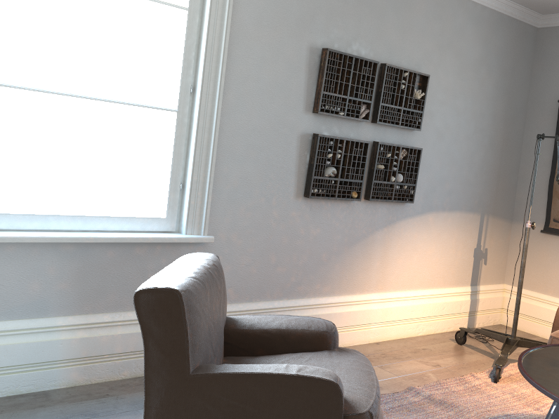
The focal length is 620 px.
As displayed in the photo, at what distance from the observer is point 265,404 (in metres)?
2.17

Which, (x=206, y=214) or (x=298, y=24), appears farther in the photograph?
(x=298, y=24)

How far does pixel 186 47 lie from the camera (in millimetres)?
3412

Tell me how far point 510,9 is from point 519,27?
0.78 feet

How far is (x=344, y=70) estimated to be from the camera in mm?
3995

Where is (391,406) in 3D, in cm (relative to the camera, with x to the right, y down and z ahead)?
(60, 104, 333)

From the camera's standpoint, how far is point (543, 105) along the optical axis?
209 inches

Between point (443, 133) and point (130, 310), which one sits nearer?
point (130, 310)

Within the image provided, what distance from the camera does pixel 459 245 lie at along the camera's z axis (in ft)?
16.7

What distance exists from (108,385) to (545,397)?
252cm

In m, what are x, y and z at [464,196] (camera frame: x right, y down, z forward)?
(1.51, -0.11, 5.04)

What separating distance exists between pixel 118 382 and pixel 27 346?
0.52 meters

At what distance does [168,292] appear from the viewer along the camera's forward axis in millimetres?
2171

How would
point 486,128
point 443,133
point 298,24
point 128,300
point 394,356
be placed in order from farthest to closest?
1. point 486,128
2. point 443,133
3. point 394,356
4. point 298,24
5. point 128,300

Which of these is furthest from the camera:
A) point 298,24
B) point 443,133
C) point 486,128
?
point 486,128

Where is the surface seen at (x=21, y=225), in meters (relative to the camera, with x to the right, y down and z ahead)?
(-1.23, 0.08, 3.04)

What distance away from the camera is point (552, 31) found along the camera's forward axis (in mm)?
5252

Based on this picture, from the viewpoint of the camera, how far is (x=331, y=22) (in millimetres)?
3948

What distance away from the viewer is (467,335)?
502cm

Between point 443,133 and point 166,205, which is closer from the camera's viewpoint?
point 166,205

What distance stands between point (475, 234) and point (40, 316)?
11.6 feet

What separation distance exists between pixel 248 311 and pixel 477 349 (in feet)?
6.22

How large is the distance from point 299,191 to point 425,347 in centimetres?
158
